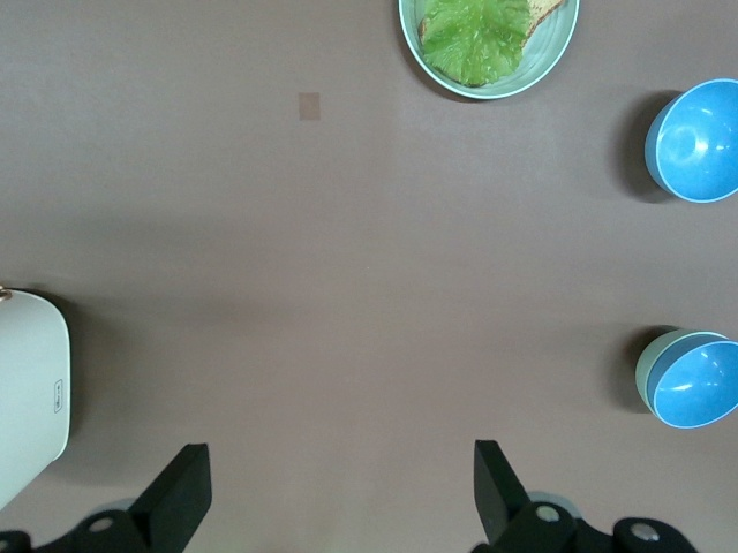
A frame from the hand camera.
Say how far the table at (340,490) is from point (706,357).
52.6 cm

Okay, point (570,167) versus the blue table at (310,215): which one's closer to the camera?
not visible

How far does point (381,395) lie from the point of view of this shot?
60.5 cm

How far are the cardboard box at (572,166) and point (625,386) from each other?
not in the image

